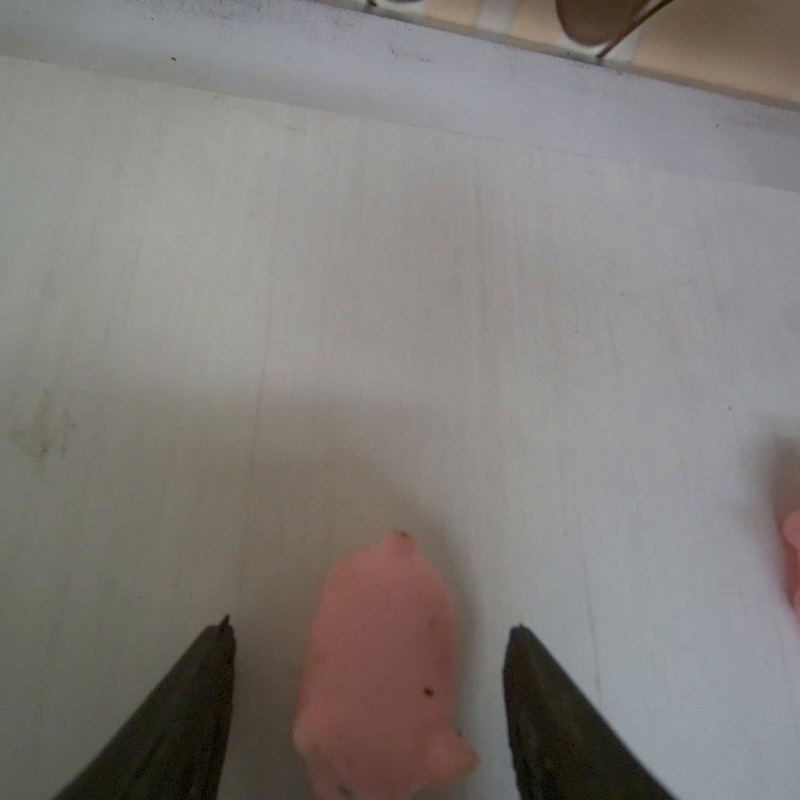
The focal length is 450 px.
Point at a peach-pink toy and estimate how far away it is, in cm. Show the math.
Pixel: (381, 745)
Edges: (300, 682), (455, 657)
Size in the image = √((455 − 300)² + (682 − 657)²) = 157 px
Real size ≈ 3.1 cm
Depth = focal length × real size / size in the image = 450 × 3.1 / 157 = 8.9 cm
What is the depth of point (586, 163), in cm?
16.0
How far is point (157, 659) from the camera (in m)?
0.097
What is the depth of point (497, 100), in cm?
25.7
